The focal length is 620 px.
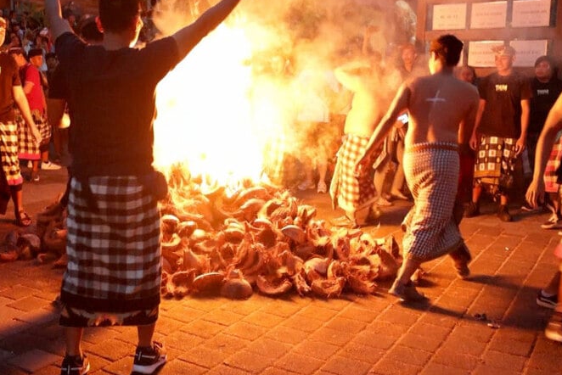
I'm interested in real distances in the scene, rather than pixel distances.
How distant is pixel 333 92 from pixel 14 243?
5.98 m

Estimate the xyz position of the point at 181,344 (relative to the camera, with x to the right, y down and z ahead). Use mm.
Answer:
(-633, 998, 3918)

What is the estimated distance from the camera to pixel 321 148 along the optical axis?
10.2 metres

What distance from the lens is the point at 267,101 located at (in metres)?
9.12

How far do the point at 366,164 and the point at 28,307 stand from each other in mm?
2974

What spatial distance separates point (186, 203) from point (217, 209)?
1.09ft

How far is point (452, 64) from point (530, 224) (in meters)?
3.63

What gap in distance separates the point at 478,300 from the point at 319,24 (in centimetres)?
696

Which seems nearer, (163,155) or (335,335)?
(335,335)

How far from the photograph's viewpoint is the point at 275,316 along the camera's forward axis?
14.8 ft

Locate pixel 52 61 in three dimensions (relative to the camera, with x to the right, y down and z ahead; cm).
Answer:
(-457, -252, 1217)

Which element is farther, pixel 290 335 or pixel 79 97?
pixel 290 335

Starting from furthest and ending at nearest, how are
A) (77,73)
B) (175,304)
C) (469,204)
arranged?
(469,204) > (175,304) > (77,73)

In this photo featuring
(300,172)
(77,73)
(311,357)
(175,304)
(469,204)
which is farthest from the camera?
(300,172)

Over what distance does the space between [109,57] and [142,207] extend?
0.78m

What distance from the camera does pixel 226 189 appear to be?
6487 millimetres

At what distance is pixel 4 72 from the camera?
6539mm

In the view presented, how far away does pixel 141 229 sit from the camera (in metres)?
3.25

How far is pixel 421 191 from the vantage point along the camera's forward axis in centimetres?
512

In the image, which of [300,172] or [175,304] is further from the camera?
[300,172]

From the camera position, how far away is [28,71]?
32.1 feet

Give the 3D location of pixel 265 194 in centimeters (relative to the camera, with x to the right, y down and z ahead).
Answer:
(-17, 8, 658)

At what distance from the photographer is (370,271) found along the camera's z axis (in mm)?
5364
